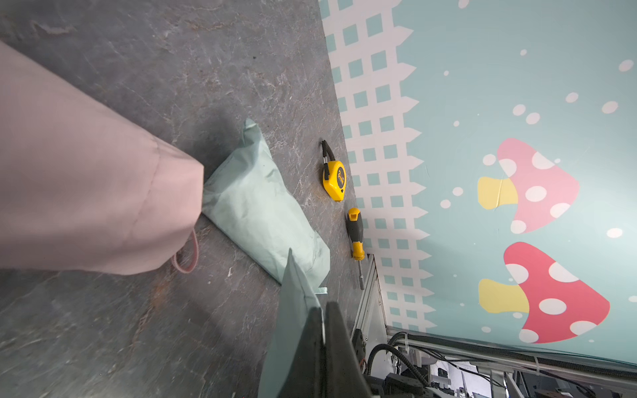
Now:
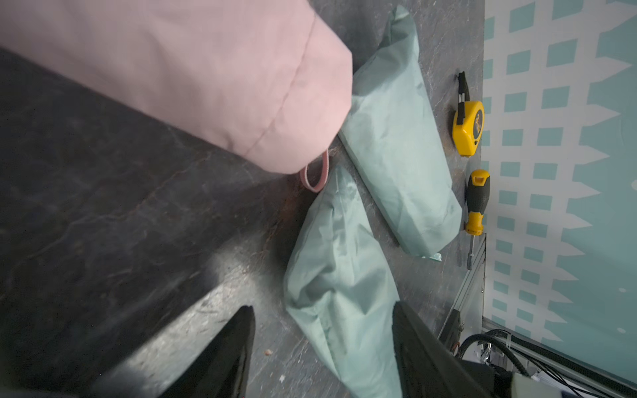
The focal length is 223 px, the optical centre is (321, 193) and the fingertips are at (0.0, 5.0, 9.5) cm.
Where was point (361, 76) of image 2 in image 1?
[220, 174]
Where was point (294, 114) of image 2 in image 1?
[145, 231]
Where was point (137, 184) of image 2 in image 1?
out of view
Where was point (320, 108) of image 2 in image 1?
[171, 220]
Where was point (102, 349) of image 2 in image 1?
out of view
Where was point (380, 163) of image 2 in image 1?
[247, 235]
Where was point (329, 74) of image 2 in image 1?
[177, 194]
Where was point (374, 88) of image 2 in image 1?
[228, 185]
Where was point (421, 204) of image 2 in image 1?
[290, 256]
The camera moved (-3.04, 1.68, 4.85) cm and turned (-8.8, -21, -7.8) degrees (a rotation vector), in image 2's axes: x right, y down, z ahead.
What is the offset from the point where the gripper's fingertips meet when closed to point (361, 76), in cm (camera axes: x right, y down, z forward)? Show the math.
In image 1: (220, 174)
Lens distortion: small, but non-square pixels can throw off triangulation
Estimated depth: about 12.4 cm
Right of the camera: about 2.2 cm
Down from the camera: about -6.1 cm
Offset = (right, down, depth) - fingertips = (2.2, -6.1, 12.4) - (0.0, 5.0, 9.5) = (2.2, -11.1, 2.9) cm
Is that point where the fingertips would close? no
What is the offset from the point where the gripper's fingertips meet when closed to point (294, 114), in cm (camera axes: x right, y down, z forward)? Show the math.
In image 1: (145, 231)
Lens distortion: small, but non-square pixels can throw off triangulation
Estimated depth: about 8.0 cm
Right of the camera: about -1.0 cm
Down from the camera: about -2.6 cm
Offset = (right, down, depth) - fingertips = (-1.0, -2.6, 8.0) - (0.0, 5.0, 9.5) = (-1.0, -7.6, -1.5) cm
Is that point where the fingertips would close? no
